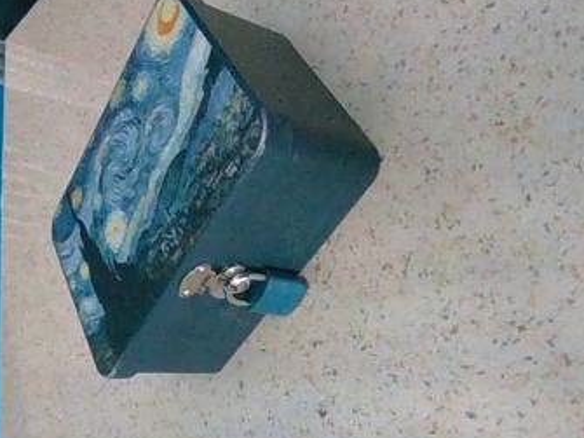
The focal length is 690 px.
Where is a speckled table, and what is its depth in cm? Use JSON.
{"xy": [544, 227], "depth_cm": 25.7}
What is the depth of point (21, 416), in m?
0.66
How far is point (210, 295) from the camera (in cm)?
34.5
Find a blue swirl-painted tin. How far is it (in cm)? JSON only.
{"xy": [162, 166], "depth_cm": 33.7}
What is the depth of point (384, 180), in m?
0.32
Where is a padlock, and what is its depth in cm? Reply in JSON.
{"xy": [257, 292], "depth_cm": 34.5}
